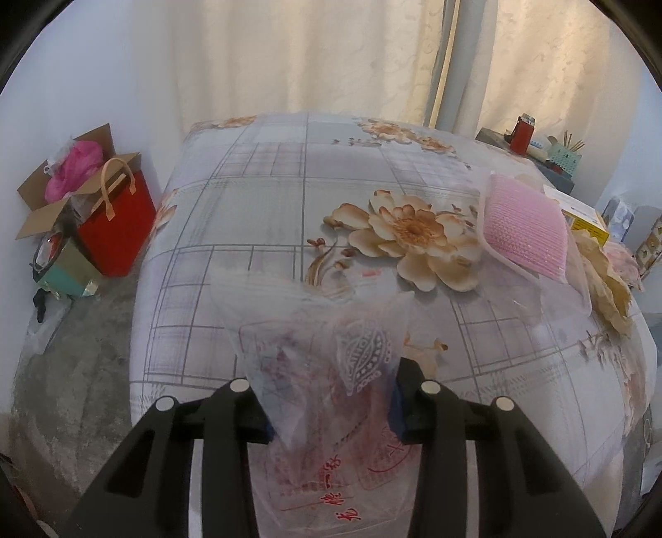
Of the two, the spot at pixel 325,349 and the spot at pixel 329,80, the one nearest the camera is the spot at pixel 325,349.
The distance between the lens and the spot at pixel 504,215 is seventeen centimetres.
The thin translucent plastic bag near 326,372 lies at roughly eight centimetres from the camera.
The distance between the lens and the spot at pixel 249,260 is sixteen centimetres.
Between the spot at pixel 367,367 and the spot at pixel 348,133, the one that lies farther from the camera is the spot at pixel 348,133.
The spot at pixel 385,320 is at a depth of nine centimetres.
